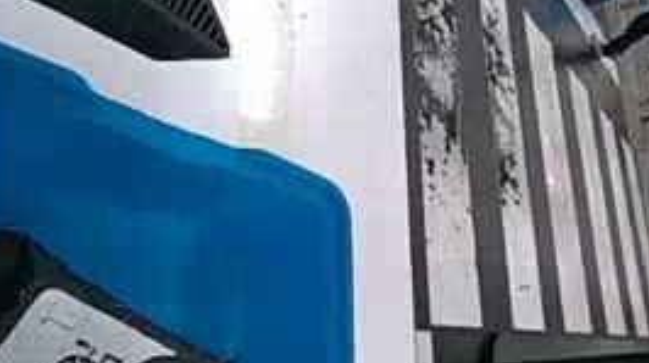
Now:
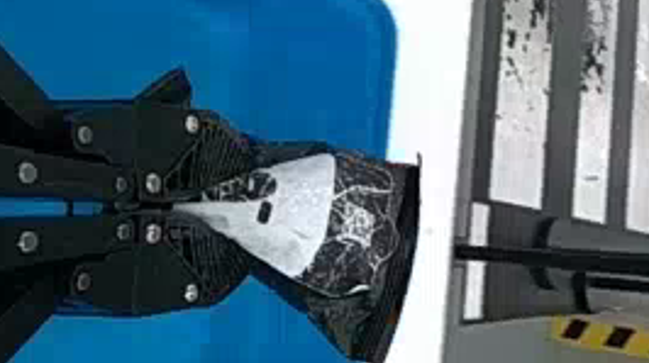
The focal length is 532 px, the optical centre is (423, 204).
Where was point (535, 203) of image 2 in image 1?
[476, 321]
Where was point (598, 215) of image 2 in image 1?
[537, 322]
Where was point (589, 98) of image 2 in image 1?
[509, 211]
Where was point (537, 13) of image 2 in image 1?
[451, 140]
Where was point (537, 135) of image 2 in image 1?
[468, 253]
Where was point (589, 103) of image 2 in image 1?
[510, 215]
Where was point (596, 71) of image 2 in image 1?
[511, 185]
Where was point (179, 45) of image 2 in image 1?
[121, 254]
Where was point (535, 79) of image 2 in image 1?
[457, 200]
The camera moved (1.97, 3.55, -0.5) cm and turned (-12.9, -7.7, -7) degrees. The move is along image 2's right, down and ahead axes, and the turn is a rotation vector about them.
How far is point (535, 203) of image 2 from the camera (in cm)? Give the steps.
In image 1: (476, 321)
Lens distortion: small
With the camera's turn undone = (476, 321) rotated by (12.9, 7.7, 7) degrees = (540, 211)
Shift in y = 211 - 203 = 8 px, too small to triangulate
Depth: about 223.3 cm
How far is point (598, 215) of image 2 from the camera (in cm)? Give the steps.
In image 1: (537, 322)
Lens distortion: small
With the camera's turn undone = (537, 322) rotated by (12.9, 7.7, 7) degrees = (602, 220)
Shift in y = 220 - 215 = 5 px, too small to triangulate
Depth: about 276.1 cm
